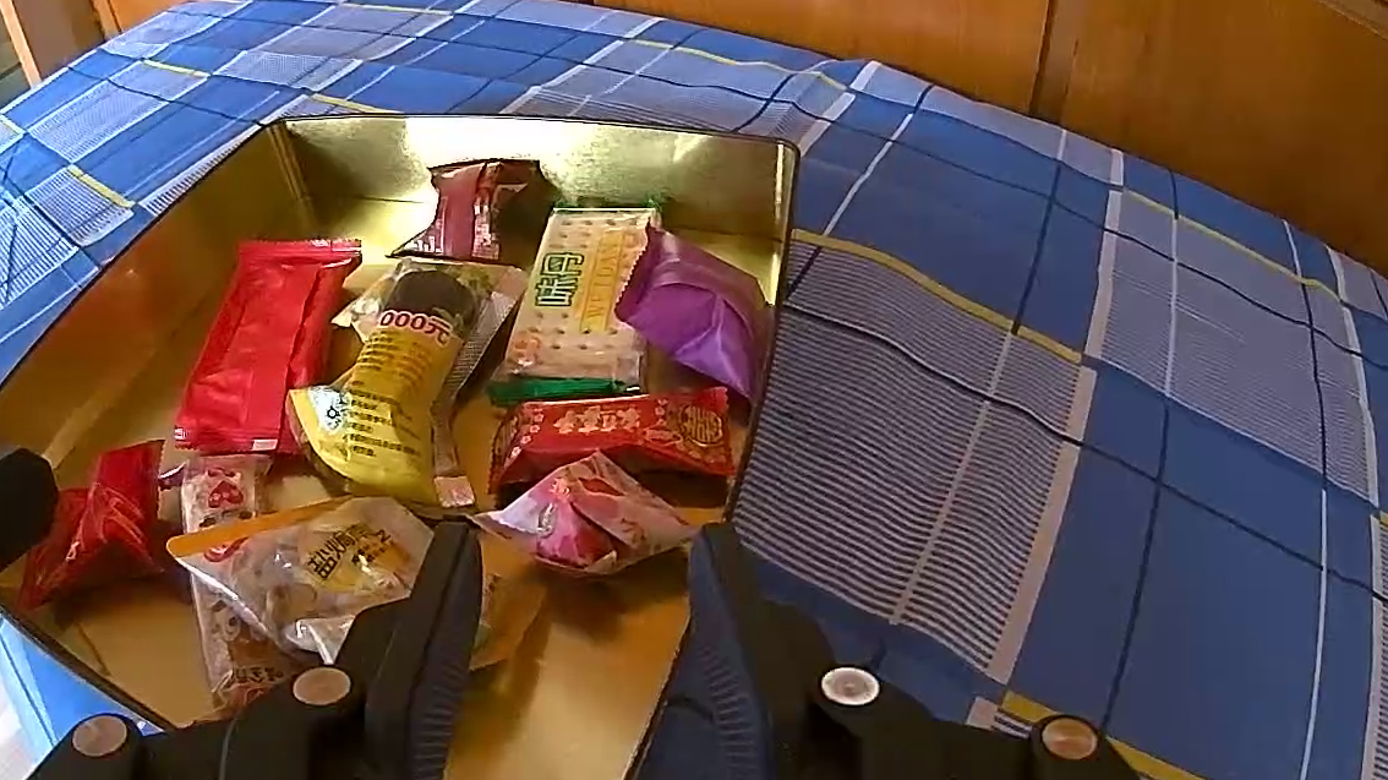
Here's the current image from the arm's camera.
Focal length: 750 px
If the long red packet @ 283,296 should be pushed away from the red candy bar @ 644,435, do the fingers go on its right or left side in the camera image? right
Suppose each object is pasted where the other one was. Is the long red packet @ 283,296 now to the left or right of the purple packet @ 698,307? right
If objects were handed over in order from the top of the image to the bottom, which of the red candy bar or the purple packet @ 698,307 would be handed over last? the red candy bar
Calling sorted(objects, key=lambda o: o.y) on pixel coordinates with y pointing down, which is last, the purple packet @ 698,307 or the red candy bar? the red candy bar
